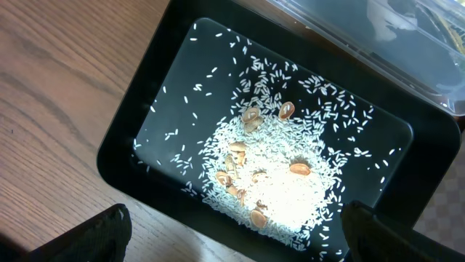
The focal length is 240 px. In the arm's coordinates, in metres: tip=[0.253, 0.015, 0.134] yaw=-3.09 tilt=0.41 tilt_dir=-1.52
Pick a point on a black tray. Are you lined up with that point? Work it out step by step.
Black tray: at (433, 135)
Where the gripper would land: (232, 159)
Offset right in the picture ≈ 0.183 m
Offset up in the picture ≈ 0.027 m
Picture right, in the arm's axes = (cos(yaw), sin(yaw)) = (cos(-3.09), sin(-3.09)) = (-0.999, -0.052)
Picture up, in the arm's axes = (-sin(yaw), cos(yaw)) = (0.052, -0.999)
Move = offset right * picture right + offset up * picture up = 0.183 * (-0.999, -0.052) + 0.027 * (0.052, -0.999) = (-0.181, -0.036) m
Target = tip + move = (0.253, 0.015) + (-0.181, -0.036) = (0.072, -0.021) m
Length of the move = sqrt((-0.181)^2 + (-0.036)^2) = 0.185 m
Lined up (within 0.02 m)? 0.185 >= 0.02, so no
